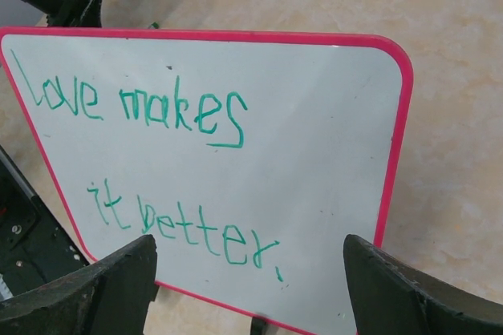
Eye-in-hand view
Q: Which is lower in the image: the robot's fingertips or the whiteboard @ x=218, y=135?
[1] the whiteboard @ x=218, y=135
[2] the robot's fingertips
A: [2]
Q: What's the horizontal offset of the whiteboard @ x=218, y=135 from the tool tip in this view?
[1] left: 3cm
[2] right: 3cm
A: [1]
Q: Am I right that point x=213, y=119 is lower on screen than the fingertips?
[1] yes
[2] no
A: [2]
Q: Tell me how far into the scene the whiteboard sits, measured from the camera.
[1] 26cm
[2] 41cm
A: [1]
